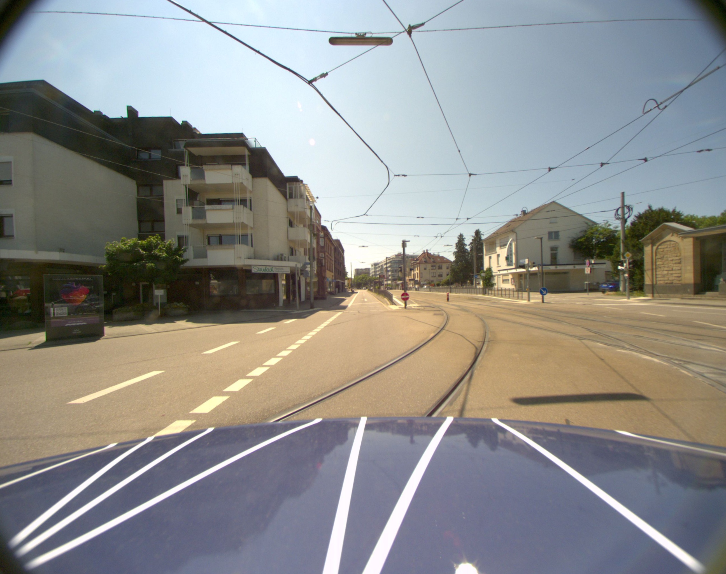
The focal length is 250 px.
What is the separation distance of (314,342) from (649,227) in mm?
28197

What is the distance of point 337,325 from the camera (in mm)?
11800

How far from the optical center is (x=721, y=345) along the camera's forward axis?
18.5ft

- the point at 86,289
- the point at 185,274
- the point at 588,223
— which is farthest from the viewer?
the point at 588,223

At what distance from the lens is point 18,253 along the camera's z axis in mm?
12005

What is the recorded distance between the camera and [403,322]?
1094 centimetres

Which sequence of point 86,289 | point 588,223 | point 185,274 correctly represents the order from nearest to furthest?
1. point 86,289
2. point 185,274
3. point 588,223

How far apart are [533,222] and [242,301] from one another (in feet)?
141

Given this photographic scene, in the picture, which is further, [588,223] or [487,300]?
[588,223]

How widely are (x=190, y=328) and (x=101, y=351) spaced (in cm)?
408

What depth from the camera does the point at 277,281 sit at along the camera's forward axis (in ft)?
70.0

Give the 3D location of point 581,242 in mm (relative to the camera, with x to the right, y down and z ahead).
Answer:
(31143, -6728, 36623)

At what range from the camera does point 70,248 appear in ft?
49.0

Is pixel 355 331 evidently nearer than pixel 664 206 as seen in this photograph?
Yes

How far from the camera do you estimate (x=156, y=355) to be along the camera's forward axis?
716cm

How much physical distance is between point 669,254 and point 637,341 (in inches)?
772

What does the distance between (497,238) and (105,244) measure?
5149cm

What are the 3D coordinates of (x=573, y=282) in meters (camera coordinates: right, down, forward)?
(28.53, -1.07, 34.72)

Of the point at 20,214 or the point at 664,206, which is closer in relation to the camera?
the point at 20,214

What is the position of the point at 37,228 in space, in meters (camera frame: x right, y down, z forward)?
(-17.28, -3.25, 13.46)

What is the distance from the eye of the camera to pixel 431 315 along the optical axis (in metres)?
12.8

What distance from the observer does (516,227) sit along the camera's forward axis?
4079 cm

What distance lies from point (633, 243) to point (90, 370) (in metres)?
33.3
